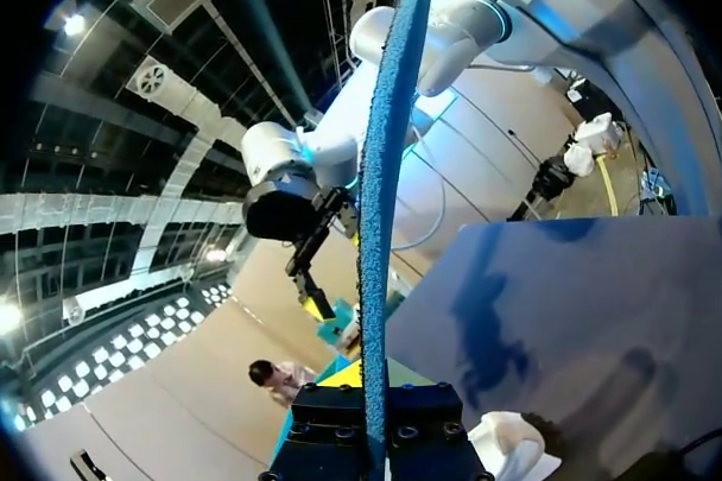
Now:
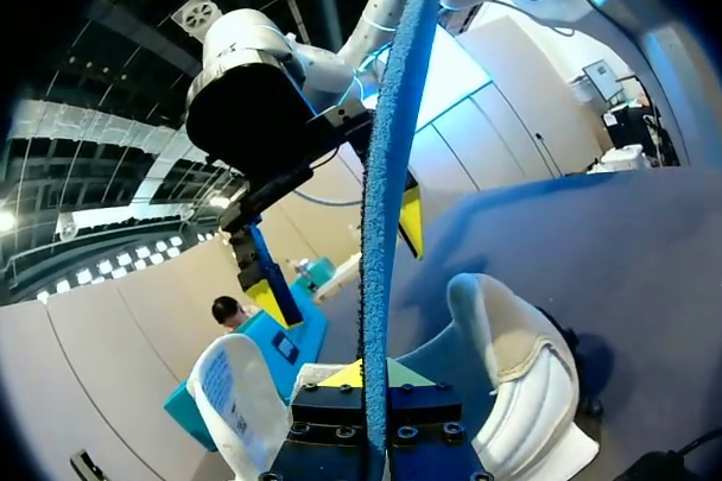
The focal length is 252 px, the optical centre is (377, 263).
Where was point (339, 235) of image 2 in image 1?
[347, 274]
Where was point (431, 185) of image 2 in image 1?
[423, 208]
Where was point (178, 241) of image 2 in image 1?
[185, 302]
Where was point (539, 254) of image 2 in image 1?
[534, 322]
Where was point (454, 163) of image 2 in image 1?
[439, 181]
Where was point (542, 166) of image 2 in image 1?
[519, 160]
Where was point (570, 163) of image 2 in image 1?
[546, 148]
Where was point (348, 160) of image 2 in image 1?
hidden
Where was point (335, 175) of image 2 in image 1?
hidden
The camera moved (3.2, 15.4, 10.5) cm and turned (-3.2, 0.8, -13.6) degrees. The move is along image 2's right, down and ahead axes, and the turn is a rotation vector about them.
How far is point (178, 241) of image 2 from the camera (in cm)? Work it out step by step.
In image 1: (185, 302)
Lens distortion: too large to triangulate
Depth by eye ≈ 542.1 cm
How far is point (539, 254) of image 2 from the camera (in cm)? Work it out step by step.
In image 1: (534, 322)
Lens distortion: too large to triangulate
Depth by eye ≈ 27.4 cm
